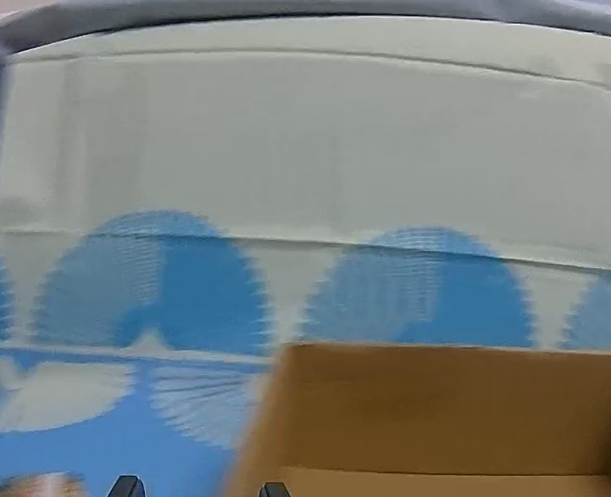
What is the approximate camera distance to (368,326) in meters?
0.69

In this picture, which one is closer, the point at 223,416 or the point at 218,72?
the point at 223,416

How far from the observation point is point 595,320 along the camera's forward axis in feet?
2.27

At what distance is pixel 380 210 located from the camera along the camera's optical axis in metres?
0.70

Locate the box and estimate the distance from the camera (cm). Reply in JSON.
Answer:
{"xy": [463, 422], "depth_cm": 45.1}

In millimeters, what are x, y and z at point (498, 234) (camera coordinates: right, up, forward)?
(219, 20, 696)

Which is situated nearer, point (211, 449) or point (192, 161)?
point (211, 449)

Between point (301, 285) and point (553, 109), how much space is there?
369 millimetres

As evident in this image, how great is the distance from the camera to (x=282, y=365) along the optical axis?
1.361ft

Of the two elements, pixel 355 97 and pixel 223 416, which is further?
pixel 355 97

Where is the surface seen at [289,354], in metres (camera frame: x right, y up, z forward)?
(-0.011, -0.075, 0.444)

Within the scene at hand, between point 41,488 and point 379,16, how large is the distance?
0.62 meters

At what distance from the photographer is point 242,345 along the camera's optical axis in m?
0.69

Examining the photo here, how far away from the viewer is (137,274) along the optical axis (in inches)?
27.13

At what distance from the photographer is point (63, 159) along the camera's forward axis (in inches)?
27.44

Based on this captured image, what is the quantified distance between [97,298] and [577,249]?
558 millimetres

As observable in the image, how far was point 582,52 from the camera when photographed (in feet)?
2.34

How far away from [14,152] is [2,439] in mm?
343
